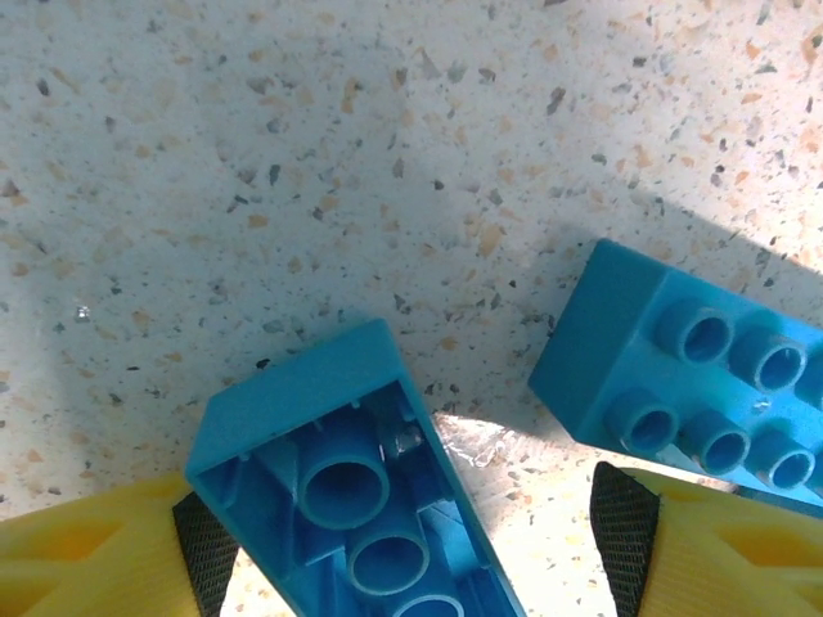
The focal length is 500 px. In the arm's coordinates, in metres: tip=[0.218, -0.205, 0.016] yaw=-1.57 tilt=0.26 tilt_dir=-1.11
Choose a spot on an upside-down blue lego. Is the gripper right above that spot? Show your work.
Upside-down blue lego: pixel (354, 501)
Going straight down, the gripper lands at: (418, 491)
Error right in the image ≈ -0.013 m
Error up in the image ≈ 0.011 m
Image right, in the arm's axes = (cos(yaw), sin(yaw)) = (cos(-1.57), sin(-1.57)) = (0.001, -1.000)
Image up, in the arm's axes = (-sin(yaw), cos(yaw)) = (1.000, 0.001)
Move = error right × image right + error up × image up = -0.013 × (0.001, -1.000) + 0.011 × (1.000, 0.001) = (0.011, 0.013) m
Goal = tip + move = (0.218, -0.205) + (0.011, 0.013) = (0.229, -0.192) m
Length of the move = √(0.011² + 0.013²) = 0.017 m
Lined up (within 0.02 m)? 0.017 < 0.02, so yes
